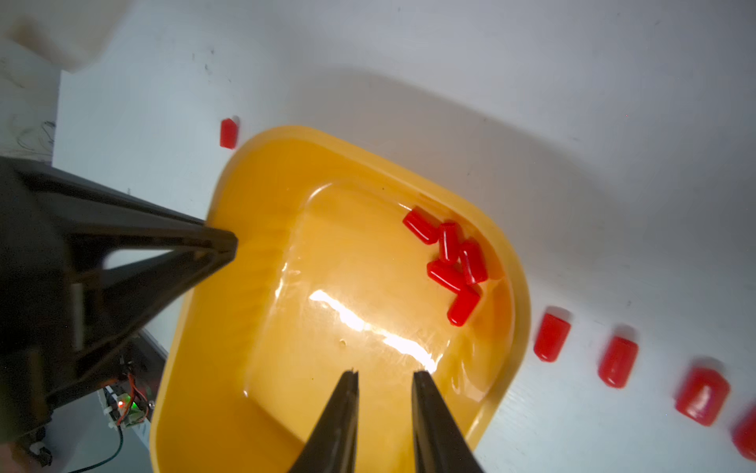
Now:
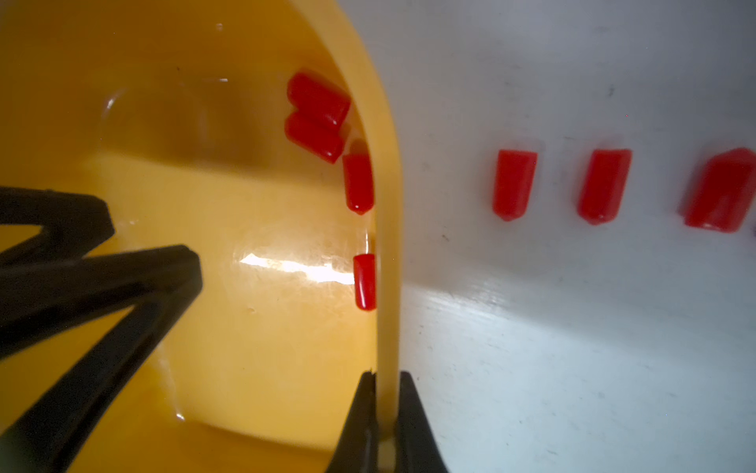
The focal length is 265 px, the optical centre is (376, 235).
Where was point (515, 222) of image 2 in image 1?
[549, 364]
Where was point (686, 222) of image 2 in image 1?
[676, 407]
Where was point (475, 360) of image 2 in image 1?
[502, 458]
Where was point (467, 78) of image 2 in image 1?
[532, 263]
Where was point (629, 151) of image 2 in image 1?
[636, 345]
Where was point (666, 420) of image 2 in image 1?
out of view
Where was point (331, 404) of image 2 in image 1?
[375, 453]
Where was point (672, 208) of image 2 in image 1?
[668, 392]
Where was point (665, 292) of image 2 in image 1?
[661, 455]
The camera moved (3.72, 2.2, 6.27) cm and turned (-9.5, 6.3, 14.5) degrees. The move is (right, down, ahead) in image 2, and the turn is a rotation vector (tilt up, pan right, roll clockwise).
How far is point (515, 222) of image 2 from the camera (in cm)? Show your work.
Same point in image 1: (549, 364)
Lens distortion: small, but non-square pixels can throw off triangulation
Estimated depth ≈ 10.8 cm
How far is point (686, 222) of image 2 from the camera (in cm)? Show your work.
Same point in image 1: (676, 407)
Lens distortion: small, but non-square pixels can throw off triangulation
Estimated depth ≈ 9.3 cm
